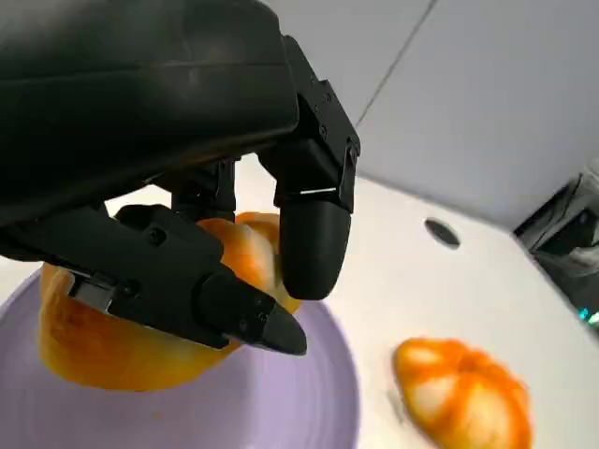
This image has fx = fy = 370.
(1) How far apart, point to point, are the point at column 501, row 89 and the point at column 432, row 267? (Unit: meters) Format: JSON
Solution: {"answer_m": 0.212}
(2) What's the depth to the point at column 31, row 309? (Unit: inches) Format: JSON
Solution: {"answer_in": 7.2}
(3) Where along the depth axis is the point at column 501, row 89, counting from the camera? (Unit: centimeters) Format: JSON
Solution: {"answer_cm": 40.0}
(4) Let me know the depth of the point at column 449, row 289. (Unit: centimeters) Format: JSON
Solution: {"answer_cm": 36.0}
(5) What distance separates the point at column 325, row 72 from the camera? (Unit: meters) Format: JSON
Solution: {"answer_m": 0.384}
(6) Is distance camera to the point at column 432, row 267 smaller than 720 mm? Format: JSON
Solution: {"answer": true}
